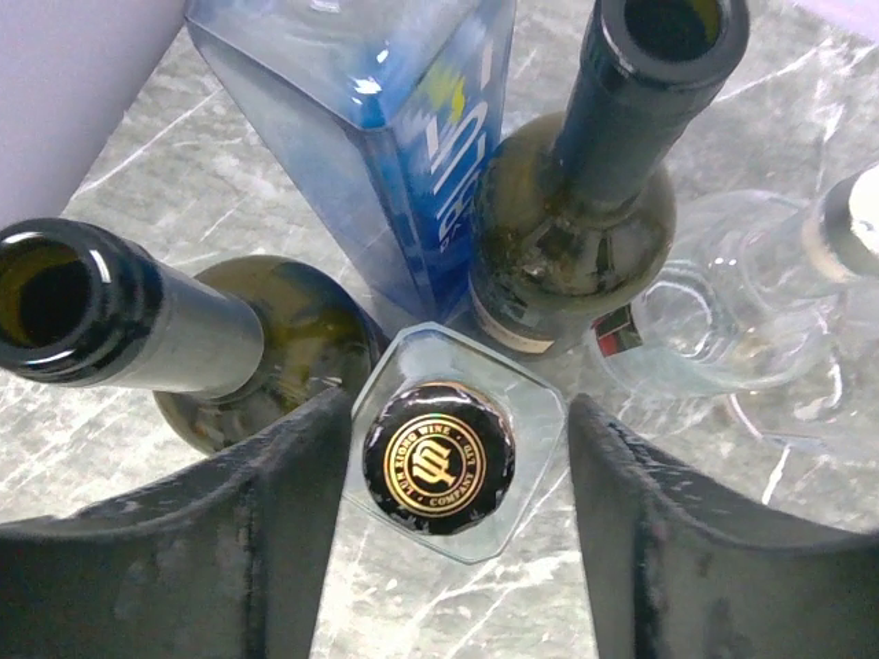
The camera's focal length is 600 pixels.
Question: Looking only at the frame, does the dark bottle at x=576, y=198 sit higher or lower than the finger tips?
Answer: higher

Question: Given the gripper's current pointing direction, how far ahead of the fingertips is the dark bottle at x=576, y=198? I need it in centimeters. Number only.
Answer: 5.6

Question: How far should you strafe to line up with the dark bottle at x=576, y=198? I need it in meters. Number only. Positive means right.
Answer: 0.032

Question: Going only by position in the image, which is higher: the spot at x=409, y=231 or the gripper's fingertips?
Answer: the spot at x=409, y=231

